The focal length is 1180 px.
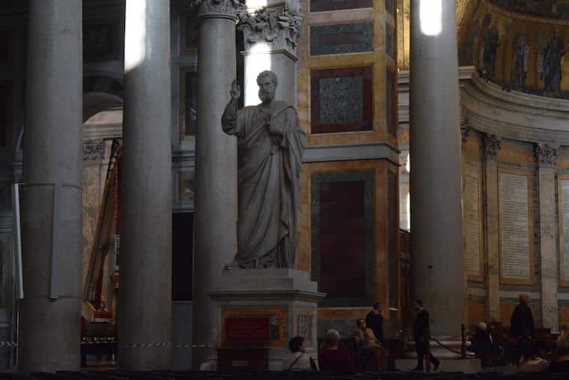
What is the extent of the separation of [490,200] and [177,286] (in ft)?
39.2

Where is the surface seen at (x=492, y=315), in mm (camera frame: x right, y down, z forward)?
(5355, 3223, 30375)

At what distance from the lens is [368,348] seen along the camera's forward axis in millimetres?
17297

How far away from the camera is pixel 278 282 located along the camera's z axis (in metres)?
12.5

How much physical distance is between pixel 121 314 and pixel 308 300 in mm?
3507

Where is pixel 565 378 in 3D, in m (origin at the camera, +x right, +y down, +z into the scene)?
(1.79, 1.20, 7.51)

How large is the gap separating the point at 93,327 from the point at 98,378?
1773 cm

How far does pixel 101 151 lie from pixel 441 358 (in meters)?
14.0

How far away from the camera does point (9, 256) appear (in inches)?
923

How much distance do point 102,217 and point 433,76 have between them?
11.6 metres

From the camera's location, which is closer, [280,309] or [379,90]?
[280,309]

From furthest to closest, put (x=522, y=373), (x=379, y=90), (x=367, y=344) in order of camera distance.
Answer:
(x=379, y=90) → (x=367, y=344) → (x=522, y=373)

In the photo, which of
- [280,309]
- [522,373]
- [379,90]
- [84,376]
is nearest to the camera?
[84,376]

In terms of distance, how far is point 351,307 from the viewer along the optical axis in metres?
21.0

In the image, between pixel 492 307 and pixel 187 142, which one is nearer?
pixel 187 142

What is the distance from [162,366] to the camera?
15508 mm

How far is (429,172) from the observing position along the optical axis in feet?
60.0

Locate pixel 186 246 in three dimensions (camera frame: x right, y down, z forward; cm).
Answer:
(-186, 108, 2227)

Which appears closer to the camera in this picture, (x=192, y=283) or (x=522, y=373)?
(x=522, y=373)

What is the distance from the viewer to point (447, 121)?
60.3 ft

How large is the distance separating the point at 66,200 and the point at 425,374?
5.84 meters

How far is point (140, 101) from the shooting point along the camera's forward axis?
15844 millimetres

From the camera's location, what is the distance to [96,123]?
1150 inches
